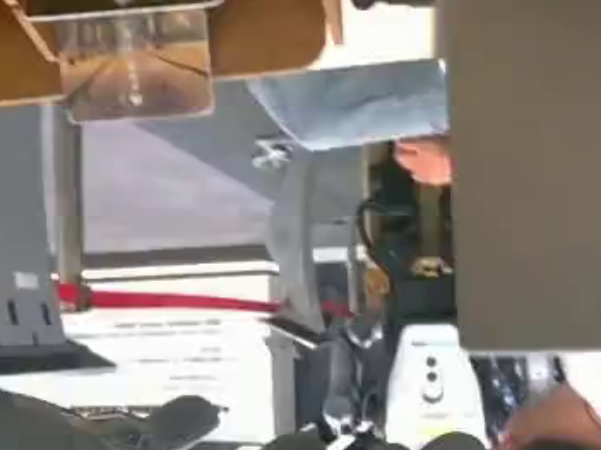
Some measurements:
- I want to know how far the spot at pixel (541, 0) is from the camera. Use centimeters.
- Approximately 38.1cm
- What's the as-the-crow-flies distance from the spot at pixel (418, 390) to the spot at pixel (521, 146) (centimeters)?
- Approximately 171.1cm
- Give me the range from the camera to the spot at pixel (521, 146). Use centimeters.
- Approximately 34.2cm
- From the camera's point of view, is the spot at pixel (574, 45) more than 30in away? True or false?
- False
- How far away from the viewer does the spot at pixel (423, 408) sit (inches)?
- Approximately 77.4in
